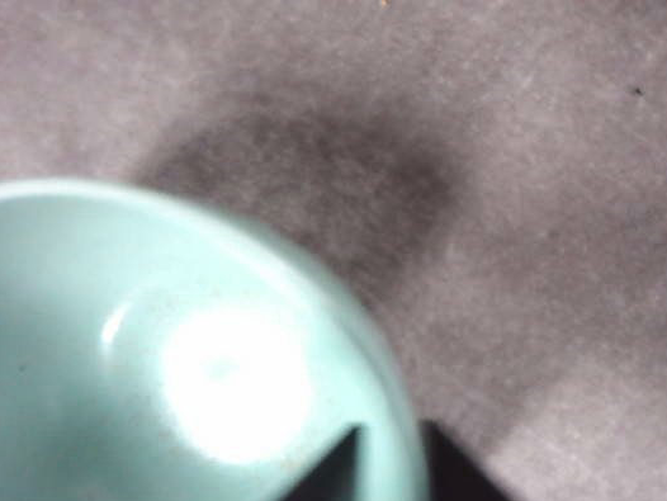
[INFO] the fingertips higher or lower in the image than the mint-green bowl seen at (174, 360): lower
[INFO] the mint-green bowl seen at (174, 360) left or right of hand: left
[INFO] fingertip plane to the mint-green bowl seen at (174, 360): 0.03 m
